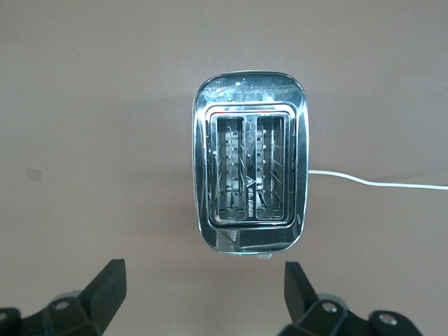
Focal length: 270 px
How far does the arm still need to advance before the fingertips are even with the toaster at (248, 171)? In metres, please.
0.205 m
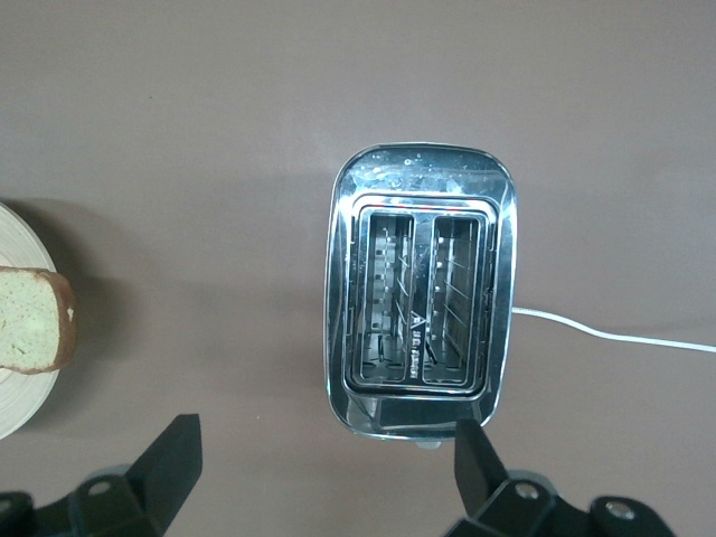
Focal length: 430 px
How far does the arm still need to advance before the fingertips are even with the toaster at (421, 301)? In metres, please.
0.197 m
